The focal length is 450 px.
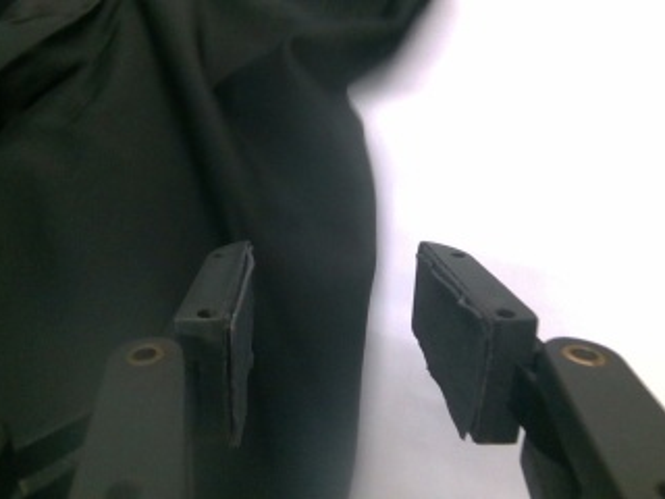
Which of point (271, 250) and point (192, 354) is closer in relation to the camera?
point (192, 354)

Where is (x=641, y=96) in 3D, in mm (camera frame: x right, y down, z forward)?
(118, -59, 183)

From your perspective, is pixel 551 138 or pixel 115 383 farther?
pixel 551 138

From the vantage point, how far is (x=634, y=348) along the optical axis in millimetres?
134

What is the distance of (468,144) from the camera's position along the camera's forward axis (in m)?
0.176

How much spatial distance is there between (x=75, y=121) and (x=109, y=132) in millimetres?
18

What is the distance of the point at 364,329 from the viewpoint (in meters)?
0.118

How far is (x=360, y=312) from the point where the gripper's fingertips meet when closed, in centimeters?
1.5

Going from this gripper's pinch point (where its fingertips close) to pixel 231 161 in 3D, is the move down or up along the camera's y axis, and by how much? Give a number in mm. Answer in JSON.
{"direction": "up", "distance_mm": 37}

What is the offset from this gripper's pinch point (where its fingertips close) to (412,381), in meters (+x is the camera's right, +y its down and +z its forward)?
(0.023, 0.030, 0.015)

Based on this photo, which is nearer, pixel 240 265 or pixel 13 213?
pixel 240 265

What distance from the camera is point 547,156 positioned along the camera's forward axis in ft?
0.561

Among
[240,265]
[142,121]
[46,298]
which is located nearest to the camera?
[240,265]

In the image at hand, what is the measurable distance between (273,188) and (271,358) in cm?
5.9

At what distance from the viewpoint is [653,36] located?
20.0cm

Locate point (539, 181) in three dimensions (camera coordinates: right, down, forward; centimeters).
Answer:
(7.2, -2.4, 16.5)

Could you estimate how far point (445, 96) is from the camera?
7.48 inches

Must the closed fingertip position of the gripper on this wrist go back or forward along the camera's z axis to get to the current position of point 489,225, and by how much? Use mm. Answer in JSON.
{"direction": "forward", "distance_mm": 45}

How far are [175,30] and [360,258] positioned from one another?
0.134 metres

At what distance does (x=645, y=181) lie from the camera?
16.3cm

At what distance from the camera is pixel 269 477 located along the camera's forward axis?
0.321 feet

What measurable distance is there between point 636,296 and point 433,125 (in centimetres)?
9.0

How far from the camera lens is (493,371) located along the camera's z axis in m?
0.071

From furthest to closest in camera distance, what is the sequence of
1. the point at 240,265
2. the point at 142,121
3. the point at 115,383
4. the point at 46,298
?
the point at 142,121 > the point at 46,298 > the point at 240,265 > the point at 115,383

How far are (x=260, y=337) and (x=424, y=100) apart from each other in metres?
0.124

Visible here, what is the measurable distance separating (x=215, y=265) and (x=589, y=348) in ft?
0.210

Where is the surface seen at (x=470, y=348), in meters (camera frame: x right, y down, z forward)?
(0.022, 0.016, 0.075)
